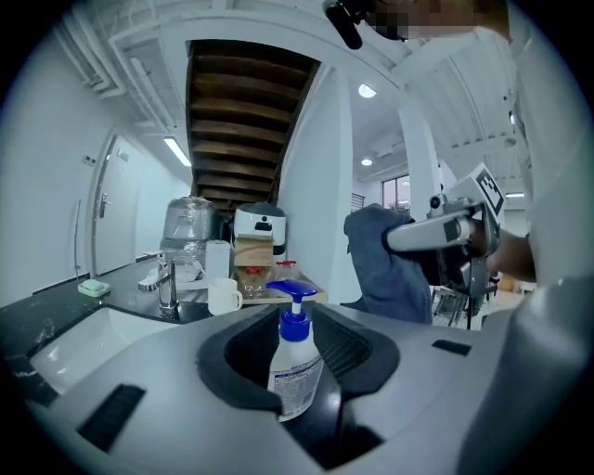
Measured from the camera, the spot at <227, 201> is 82.1 in away.
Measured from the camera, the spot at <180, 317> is 11.4 in away.
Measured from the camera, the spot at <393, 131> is 136.5 in away.
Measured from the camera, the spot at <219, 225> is 64.2 in away.
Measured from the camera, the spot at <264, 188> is 85.6 in away.
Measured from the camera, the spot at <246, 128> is 54.2 in away.
